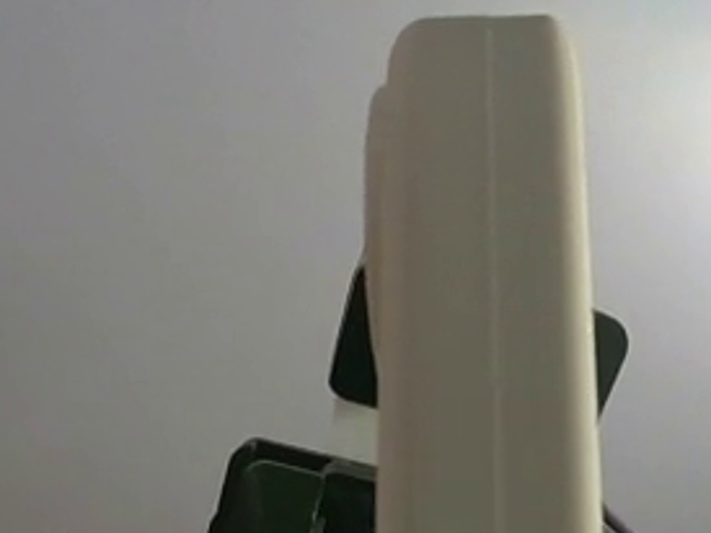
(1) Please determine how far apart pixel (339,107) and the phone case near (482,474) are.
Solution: approx 0.661m
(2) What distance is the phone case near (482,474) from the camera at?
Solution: Maybe 0.063m.
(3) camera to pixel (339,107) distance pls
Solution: Around 0.712m.
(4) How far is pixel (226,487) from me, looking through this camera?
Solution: 0.256m from the camera.
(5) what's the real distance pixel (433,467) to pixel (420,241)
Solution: Estimated: 0.016m.
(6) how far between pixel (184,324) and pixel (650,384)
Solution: They're about 0.343m apart.
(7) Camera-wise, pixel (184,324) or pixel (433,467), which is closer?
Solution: Pixel (433,467) is the nearer one.
